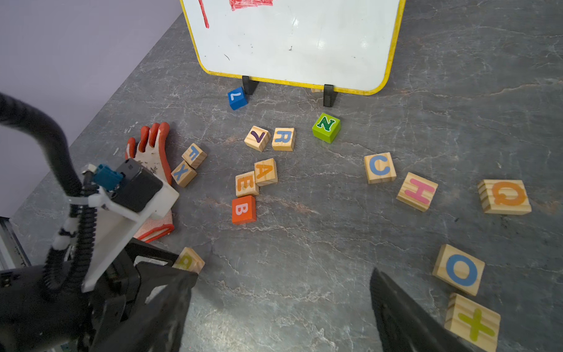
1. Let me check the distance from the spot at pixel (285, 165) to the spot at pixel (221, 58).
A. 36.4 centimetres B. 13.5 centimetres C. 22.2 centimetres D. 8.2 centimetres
C. 22.2 centimetres
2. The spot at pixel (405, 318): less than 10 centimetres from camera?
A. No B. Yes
B. Yes
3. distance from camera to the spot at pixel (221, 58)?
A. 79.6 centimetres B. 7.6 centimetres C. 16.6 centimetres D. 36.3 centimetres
D. 36.3 centimetres
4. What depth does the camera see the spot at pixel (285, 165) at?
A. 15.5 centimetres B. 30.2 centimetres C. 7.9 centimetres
B. 30.2 centimetres
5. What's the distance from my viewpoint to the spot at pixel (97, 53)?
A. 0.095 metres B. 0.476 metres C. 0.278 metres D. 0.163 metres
B. 0.476 metres
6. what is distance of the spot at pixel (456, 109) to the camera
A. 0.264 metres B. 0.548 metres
A. 0.264 metres
